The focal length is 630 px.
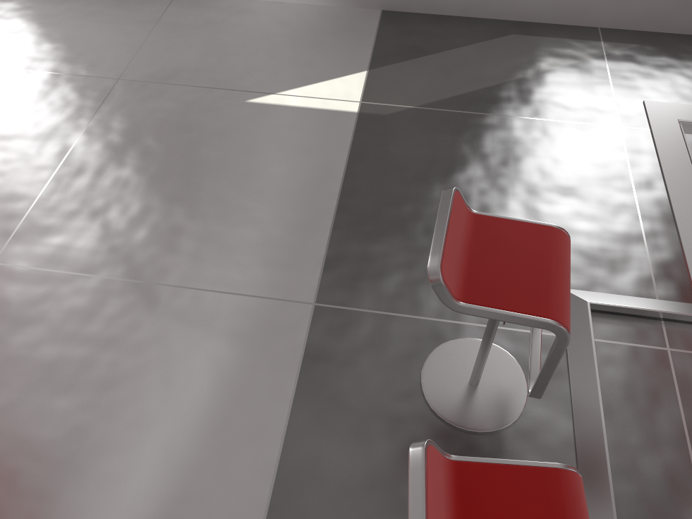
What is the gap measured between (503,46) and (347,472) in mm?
3025

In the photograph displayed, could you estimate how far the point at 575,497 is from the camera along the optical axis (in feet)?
4.80

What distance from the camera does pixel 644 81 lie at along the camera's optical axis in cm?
385

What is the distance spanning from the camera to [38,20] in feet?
14.1

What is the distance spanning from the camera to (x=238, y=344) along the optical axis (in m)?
2.59

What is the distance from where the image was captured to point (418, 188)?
10.5ft

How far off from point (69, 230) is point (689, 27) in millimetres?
4061

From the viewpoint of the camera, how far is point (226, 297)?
2.75 m

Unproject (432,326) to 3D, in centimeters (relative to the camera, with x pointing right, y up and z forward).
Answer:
(37, -28, 266)

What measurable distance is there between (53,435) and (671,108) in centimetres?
244

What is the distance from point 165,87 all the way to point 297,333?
199cm

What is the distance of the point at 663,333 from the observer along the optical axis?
2643 millimetres

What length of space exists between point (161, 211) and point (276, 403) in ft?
4.03

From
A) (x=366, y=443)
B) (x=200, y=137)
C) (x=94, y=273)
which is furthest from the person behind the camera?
(x=200, y=137)

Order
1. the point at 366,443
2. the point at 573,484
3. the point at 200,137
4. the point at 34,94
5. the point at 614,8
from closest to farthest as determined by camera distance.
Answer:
1. the point at 573,484
2. the point at 366,443
3. the point at 200,137
4. the point at 34,94
5. the point at 614,8

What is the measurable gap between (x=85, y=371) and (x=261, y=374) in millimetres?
705

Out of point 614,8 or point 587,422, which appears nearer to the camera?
point 587,422

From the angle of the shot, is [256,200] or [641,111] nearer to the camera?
[256,200]

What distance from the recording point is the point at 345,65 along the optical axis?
394 centimetres

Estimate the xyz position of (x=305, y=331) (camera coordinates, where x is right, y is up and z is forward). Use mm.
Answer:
(-173, -305, 2637)

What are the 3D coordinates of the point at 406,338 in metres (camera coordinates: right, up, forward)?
(0.25, -0.33, 2.62)

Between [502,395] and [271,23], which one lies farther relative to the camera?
[271,23]

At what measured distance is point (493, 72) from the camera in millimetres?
3910
